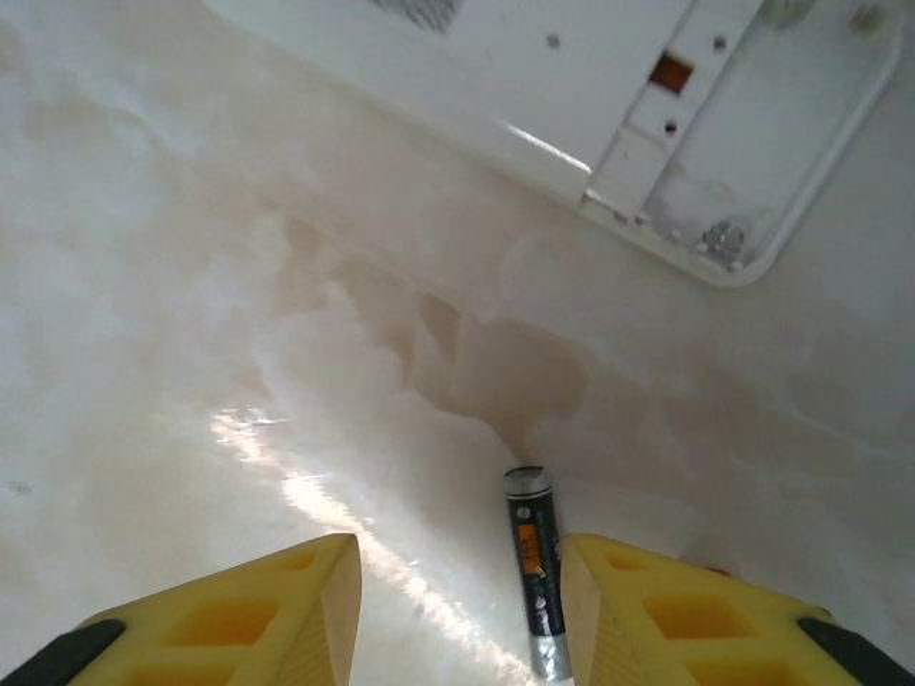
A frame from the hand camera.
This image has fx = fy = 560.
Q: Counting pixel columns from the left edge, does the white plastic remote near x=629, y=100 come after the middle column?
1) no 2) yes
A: 2)
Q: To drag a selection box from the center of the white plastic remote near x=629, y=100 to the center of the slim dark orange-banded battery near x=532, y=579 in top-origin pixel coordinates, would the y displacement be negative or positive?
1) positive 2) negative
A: 1)
